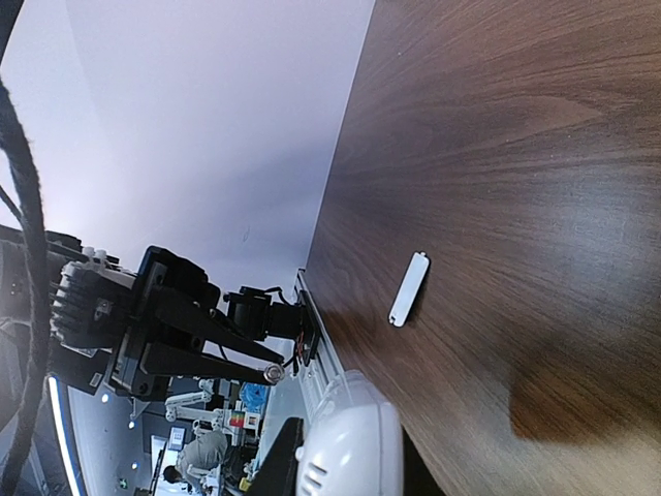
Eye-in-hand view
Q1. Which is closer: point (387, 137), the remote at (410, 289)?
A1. remote at (410, 289)

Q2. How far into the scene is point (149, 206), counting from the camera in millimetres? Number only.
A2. 718

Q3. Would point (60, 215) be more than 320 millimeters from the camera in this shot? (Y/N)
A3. Y

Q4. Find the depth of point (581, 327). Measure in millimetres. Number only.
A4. 123

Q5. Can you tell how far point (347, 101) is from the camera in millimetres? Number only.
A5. 746

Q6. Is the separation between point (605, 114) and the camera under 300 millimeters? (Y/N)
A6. Y

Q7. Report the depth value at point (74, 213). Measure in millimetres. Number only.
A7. 683

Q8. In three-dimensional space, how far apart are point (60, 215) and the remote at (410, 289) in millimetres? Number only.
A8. 844

